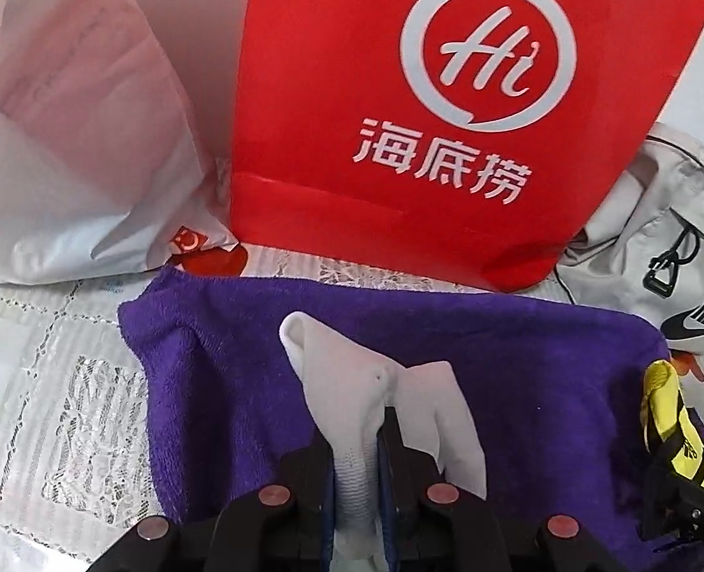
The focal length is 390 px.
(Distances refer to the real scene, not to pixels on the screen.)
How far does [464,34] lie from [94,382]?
239 millimetres

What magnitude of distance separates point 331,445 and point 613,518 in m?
0.21

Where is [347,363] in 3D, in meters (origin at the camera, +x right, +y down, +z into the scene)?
(-0.001, 0.022, 0.112)

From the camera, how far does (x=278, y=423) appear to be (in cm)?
16.8

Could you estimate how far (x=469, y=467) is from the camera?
143 millimetres

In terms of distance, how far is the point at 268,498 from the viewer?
7.0 cm

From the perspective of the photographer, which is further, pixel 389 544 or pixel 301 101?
pixel 301 101

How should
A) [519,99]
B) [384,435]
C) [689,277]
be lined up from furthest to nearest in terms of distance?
[689,277], [519,99], [384,435]

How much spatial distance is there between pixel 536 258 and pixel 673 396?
130mm

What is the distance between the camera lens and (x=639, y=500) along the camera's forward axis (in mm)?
178

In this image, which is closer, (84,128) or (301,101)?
(84,128)

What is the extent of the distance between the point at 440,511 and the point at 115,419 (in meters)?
0.16

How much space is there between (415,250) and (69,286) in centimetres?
21.3

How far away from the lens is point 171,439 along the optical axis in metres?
0.13

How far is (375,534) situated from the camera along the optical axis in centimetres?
8.9

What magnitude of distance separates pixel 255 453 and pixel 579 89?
23.4 cm

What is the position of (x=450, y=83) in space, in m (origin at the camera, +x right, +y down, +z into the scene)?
(0.045, -0.095, 0.162)

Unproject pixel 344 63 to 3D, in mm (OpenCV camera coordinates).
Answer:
(-3, -102, 159)

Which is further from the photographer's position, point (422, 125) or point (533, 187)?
point (533, 187)

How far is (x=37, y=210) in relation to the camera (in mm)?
132

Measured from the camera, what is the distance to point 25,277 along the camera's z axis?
6.07 inches

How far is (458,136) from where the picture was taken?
0.18m

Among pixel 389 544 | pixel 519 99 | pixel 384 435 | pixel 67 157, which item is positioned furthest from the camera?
pixel 519 99
